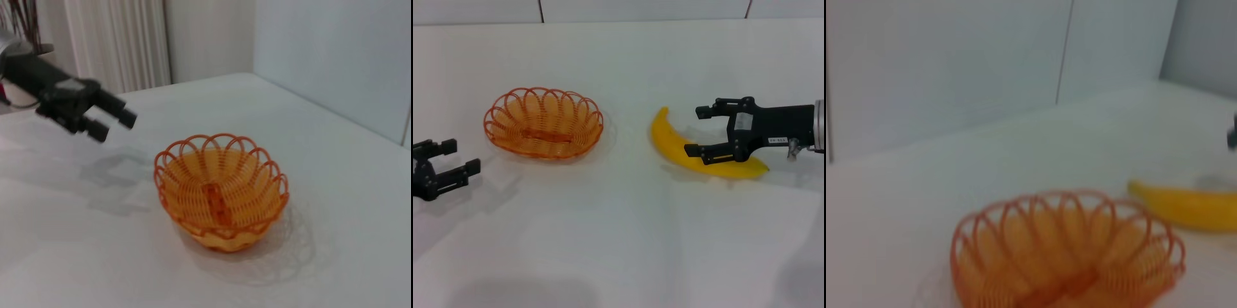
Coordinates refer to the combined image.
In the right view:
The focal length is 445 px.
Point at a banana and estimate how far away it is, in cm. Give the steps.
Position in the image: (1192, 209)
Edge pixels: (1180, 227), (1184, 189)
Span in pixels = sqrt((1184 - 1180)^2 + (227 - 189)^2) = 38 px
Actual span: about 3.6 cm
Depth = focal length * actual span / span in pixels = 445 * 3.6 / 38 = 42.2 cm
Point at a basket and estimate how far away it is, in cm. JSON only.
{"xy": [1060, 257], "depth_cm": 33.8}
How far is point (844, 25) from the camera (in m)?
0.423
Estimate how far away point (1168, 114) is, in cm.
72.9
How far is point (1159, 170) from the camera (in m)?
0.530
